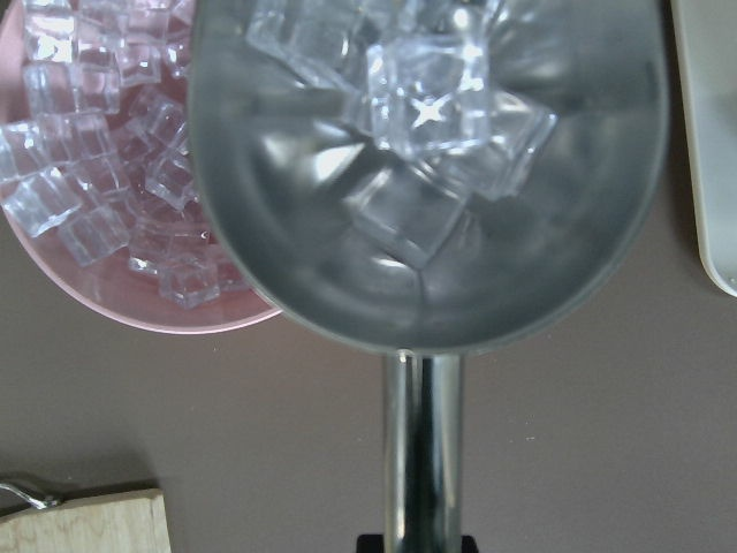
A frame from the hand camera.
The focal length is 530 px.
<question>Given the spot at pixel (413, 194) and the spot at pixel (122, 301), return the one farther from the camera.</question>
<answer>The spot at pixel (122, 301).</answer>
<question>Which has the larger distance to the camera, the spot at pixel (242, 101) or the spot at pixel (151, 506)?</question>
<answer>The spot at pixel (151, 506).</answer>
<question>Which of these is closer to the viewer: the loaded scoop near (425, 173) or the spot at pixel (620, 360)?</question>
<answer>The loaded scoop near (425, 173).</answer>
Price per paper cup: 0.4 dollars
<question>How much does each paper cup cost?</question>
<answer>Each paper cup costs 0.4 dollars.</answer>
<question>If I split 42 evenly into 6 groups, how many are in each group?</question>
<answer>There are 7 in each group.</answer>
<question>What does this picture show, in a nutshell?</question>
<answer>It shows a metal scoop carrying clear cubes, with a round pink container full of similar cubes beside it.</answer>
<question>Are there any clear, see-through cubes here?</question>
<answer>Yes, there are.</answer>
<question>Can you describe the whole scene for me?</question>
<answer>A metal scoop with a shiny handle holds several clear cubes above a plain grayish-brown surface. Behind it on the left is a round pink container with many more clear cubes. Part of a pale container shows at the right edge, and the corner of a light wooden object with a bit of metal is at the lower left.</answer>
